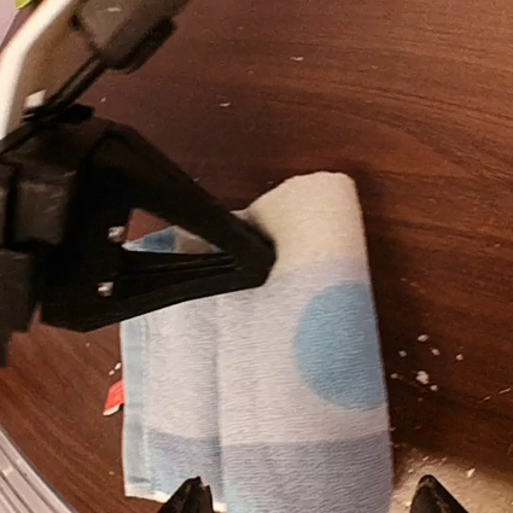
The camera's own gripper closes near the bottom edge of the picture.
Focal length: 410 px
- left or right from the jaws to the small orange tag seen at (110, 403): left
- end effector tip to the towel seen at (255, 390) distance (inches): 2.3
